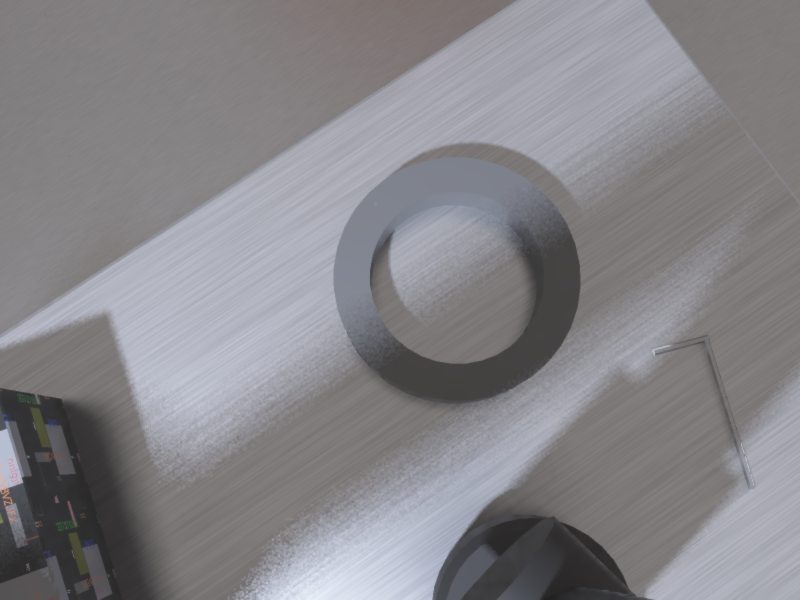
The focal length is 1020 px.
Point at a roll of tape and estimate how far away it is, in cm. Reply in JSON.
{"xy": [490, 198], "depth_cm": 44.8}
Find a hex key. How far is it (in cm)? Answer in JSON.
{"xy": [722, 395], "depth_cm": 45.7}
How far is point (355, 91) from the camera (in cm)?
128.4
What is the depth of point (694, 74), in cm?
48.2
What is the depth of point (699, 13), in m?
1.301
